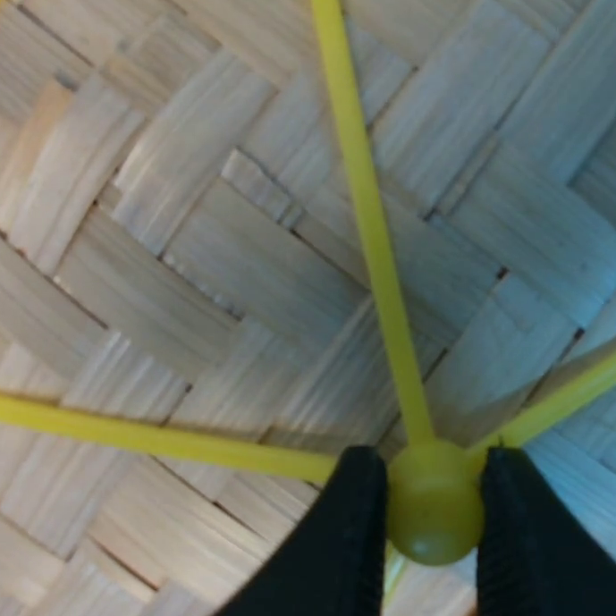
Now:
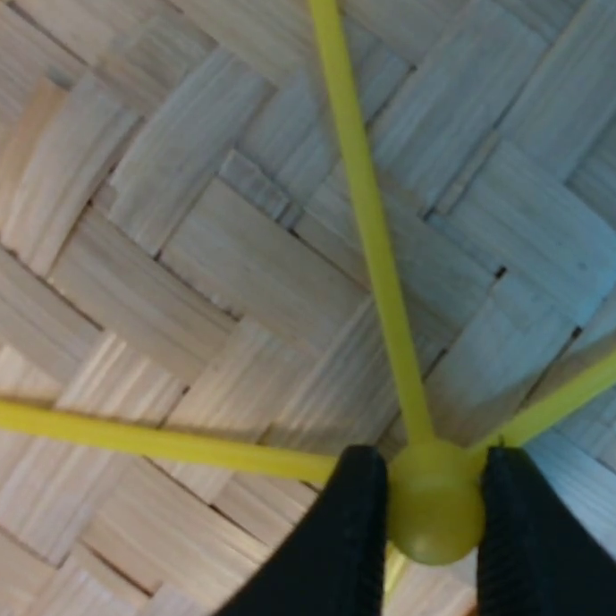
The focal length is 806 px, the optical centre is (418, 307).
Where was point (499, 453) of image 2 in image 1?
on the gripper
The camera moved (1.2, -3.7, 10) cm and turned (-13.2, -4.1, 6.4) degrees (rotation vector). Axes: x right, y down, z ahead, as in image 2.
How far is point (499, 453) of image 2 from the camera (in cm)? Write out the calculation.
In image 1: it moves with the camera, so can't triangulate
Depth: about 11.2 cm
